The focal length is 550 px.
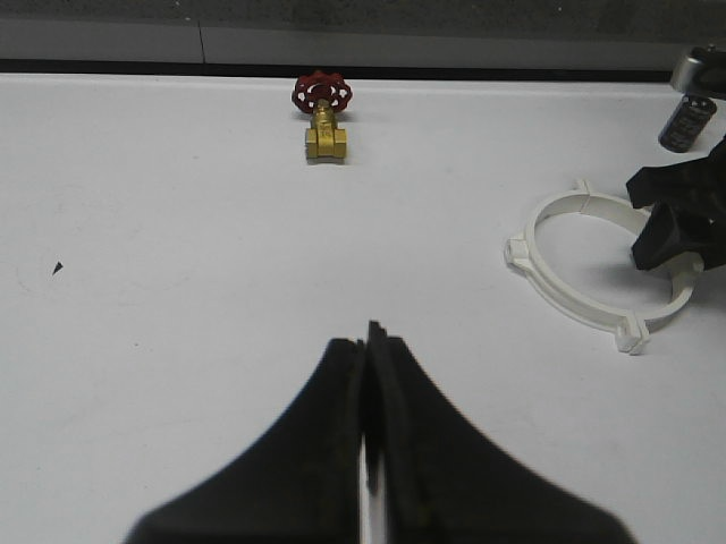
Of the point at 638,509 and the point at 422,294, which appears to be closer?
the point at 638,509

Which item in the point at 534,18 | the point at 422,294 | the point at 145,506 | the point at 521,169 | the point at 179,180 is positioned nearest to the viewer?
the point at 145,506

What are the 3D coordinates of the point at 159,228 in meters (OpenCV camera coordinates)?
(-0.151, -0.014, 0.411)

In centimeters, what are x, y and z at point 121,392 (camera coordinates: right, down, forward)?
(-14.2, 8.5, 32.8)

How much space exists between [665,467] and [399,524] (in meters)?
0.323

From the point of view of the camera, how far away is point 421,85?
0.554m

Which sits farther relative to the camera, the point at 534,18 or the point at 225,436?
the point at 534,18

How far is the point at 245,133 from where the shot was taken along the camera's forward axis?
48.8 cm

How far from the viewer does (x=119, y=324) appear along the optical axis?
35.6 centimetres

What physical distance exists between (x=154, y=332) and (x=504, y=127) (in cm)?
35.0

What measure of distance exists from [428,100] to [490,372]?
288mm

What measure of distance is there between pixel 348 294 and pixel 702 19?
454 millimetres

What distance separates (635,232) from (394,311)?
0.696 feet

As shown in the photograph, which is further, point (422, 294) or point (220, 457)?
point (422, 294)

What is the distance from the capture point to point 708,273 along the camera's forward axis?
0.421 meters

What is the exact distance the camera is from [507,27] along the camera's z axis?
1.738 ft

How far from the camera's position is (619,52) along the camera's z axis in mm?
571

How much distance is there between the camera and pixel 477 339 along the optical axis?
0.370 metres

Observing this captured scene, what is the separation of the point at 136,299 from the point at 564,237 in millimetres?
316

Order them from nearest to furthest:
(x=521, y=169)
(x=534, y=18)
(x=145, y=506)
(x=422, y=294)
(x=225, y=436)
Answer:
(x=145, y=506), (x=225, y=436), (x=422, y=294), (x=521, y=169), (x=534, y=18)

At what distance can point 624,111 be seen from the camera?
1.791ft

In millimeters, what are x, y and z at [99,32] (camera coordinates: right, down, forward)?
(-237, -193, 503)

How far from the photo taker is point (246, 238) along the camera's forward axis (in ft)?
1.348
